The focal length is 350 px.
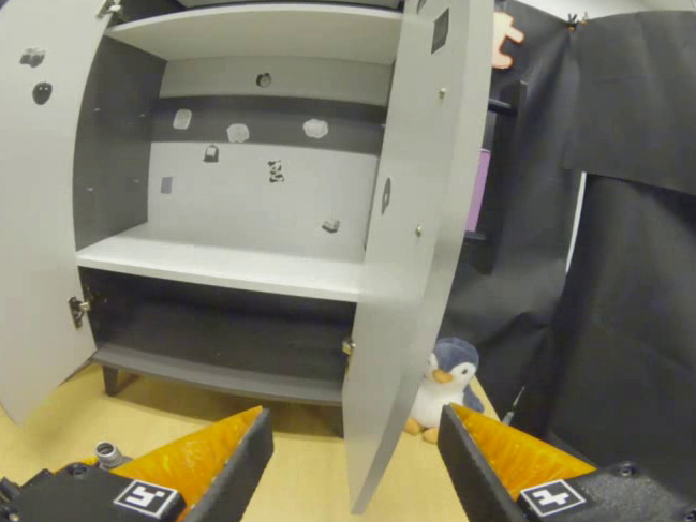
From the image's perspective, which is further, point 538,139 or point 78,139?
point 538,139

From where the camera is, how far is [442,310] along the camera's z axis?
0.597ft

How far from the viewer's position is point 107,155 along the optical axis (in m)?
0.462

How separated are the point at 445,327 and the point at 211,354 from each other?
0.743m

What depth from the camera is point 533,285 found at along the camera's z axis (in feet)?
3.253

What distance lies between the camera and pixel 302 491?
0.413 metres

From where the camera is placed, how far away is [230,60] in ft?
1.833

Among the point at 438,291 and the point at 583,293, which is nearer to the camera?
the point at 438,291

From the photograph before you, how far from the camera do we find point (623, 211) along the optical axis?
655mm

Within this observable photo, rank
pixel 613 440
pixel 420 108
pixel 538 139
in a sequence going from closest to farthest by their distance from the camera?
pixel 420 108
pixel 613 440
pixel 538 139

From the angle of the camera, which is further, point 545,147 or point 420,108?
point 545,147

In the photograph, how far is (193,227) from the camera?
66.1cm

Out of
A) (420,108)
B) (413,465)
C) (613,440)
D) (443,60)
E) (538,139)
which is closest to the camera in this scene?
(443,60)

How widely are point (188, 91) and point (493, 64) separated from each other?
84.6 cm

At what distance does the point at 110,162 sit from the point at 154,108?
0.191 m

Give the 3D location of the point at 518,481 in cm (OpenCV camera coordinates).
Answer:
(5.3, 7.6, 7.4)

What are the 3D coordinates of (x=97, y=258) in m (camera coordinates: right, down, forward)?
(-0.387, -0.010, 0.425)

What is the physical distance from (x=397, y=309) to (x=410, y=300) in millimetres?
32

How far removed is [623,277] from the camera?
0.659 meters

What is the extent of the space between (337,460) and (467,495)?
0.504 m

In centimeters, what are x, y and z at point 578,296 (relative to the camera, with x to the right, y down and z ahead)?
(67.9, 10.8, 83.9)

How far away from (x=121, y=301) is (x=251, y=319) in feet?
0.966

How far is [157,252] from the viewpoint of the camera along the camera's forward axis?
0.492 m
